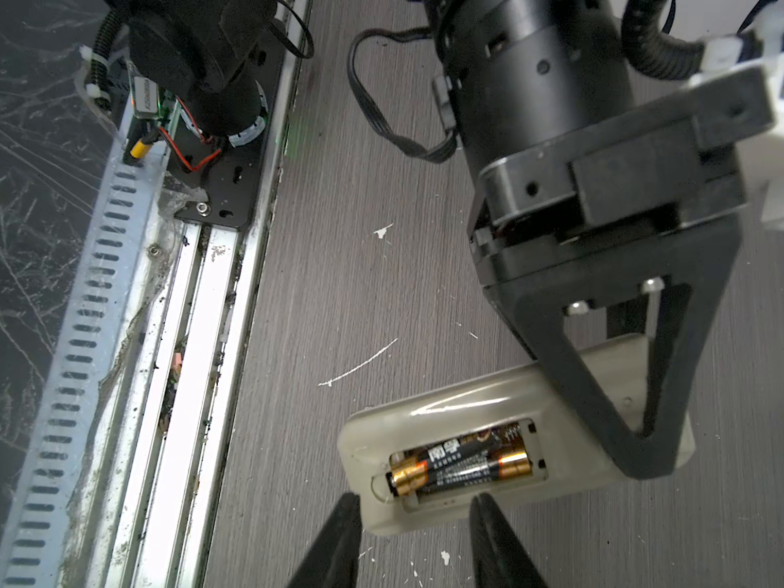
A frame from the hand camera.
> Find the gripper displacement, left-right and up-down in the camera view, that aligns it with the remote control located at <470, 407>.
Right 2.1 centimetres, up 0.1 centimetres.
> To get my fingers lined up with the batteries located at <460, 465>, which way and how far do I move sideways?
Right 1.7 centimetres.
> Looking down the gripper's axis, how far ahead of the tips is the remote control located at <470, 407>?
3.8 centimetres.
> What forward advance puts the fingertips level with the batteries located at <460, 465>?
3.0 centimetres.
